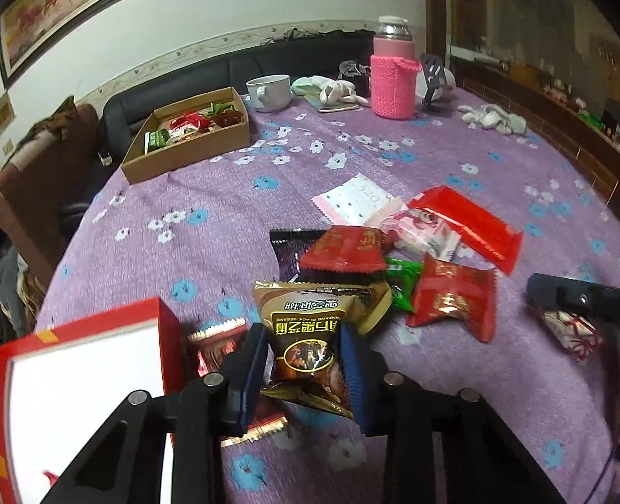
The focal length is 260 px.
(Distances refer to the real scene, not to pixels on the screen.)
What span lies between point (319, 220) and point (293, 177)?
76 millimetres

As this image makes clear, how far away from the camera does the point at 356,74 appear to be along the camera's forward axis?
1.438 feet

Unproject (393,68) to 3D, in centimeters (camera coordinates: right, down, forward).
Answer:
(12.9, -28.2, 31.0)

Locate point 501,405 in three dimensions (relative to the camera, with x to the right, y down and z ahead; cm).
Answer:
(12.2, 9.4, 10.8)

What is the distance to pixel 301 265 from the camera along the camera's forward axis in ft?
0.514

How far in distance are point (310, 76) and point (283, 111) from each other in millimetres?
1023

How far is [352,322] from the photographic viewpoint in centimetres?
12.1

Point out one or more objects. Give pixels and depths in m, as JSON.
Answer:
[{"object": "pink-sleeved bottle", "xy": [393, 84], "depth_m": 0.333}, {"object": "mug", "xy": [268, 93], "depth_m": 0.403}, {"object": "cardboard box", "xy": [189, 150], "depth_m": 0.312}, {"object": "brown-gold foil sesame snack packet", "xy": [311, 340], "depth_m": 0.112}, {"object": "purple flowered tablecloth", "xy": [240, 222], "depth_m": 0.233}]

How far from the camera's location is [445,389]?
124 millimetres

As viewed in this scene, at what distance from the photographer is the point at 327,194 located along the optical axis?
0.757 feet

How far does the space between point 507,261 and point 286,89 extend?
453 millimetres

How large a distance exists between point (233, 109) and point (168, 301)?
34.0 cm

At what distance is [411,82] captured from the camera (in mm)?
330

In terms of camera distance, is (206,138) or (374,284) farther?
(206,138)

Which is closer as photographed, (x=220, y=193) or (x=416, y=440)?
(x=416, y=440)

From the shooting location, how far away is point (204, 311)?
0.173 m

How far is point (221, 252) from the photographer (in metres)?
0.210

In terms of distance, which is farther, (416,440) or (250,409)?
(250,409)
